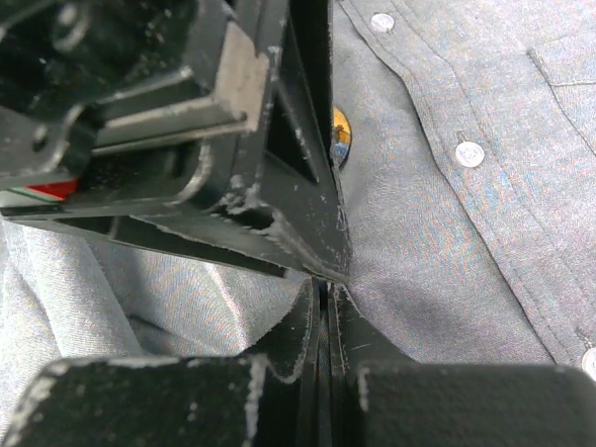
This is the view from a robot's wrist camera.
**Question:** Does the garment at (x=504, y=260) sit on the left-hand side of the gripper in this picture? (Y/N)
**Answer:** N

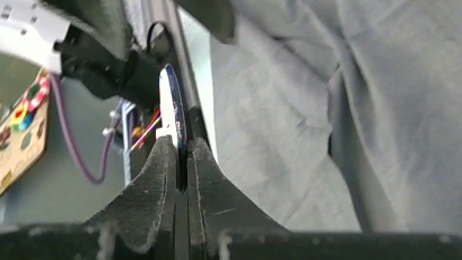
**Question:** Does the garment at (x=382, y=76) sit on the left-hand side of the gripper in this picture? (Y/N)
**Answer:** N

